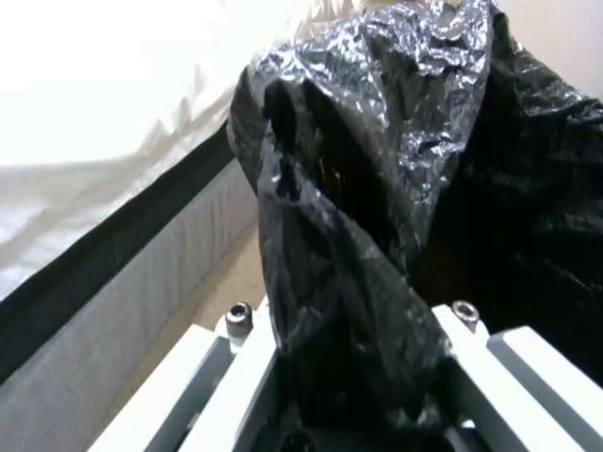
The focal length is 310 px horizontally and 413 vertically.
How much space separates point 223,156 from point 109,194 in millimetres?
317

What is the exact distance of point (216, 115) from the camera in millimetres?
548

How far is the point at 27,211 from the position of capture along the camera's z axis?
0.921 ft

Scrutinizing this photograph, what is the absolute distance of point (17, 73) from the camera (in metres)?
0.255

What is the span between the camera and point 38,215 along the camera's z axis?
291mm

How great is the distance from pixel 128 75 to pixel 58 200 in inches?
5.00

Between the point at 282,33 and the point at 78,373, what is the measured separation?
0.612m

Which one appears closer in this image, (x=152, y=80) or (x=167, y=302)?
(x=152, y=80)

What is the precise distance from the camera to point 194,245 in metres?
0.618

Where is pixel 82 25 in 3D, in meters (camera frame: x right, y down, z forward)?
(-0.213, -0.147, 0.297)

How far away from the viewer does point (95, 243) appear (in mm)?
403

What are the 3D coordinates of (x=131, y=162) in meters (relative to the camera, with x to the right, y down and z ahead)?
(-0.214, -0.060, 0.386)

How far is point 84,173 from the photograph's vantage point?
325 millimetres

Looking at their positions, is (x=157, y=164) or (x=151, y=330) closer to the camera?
(x=157, y=164)

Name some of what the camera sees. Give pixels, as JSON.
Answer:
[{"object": "crinkly black bag", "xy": [377, 188]}]

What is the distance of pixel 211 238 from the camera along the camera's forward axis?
0.675 meters

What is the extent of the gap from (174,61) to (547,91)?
412mm

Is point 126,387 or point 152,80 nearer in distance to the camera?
point 152,80
